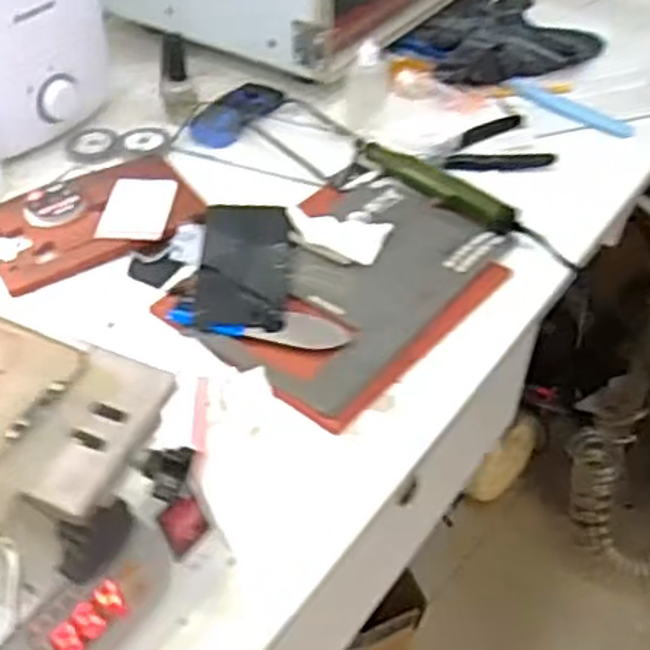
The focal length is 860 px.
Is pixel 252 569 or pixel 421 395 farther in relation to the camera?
pixel 421 395

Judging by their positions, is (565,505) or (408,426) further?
(565,505)

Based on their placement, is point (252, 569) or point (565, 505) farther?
point (565, 505)

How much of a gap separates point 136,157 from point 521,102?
346 mm

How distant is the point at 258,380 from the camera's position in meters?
0.54

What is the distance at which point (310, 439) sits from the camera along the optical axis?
0.51 meters

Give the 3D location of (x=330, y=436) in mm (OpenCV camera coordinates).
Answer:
(3, 67, 515)

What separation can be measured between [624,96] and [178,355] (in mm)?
490

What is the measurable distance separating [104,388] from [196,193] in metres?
0.36

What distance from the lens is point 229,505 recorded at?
47.9 centimetres

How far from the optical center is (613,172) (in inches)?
27.72

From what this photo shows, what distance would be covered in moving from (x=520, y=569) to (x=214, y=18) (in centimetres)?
91.3

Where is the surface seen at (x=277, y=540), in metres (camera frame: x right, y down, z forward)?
(-0.026, 0.117, 0.463)

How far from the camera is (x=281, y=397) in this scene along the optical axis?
0.53 m

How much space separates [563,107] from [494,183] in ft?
0.45

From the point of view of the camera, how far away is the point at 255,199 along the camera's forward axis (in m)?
0.67

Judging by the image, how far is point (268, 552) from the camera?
1.500ft

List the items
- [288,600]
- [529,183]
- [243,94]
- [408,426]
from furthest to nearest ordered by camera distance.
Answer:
[243,94] → [529,183] → [408,426] → [288,600]

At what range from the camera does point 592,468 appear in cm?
119.1

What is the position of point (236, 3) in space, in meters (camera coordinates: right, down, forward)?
(-0.082, -0.295, 0.786)

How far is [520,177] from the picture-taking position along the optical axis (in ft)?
2.30

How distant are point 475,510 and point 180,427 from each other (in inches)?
36.70

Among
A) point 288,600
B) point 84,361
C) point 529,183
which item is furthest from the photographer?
point 529,183
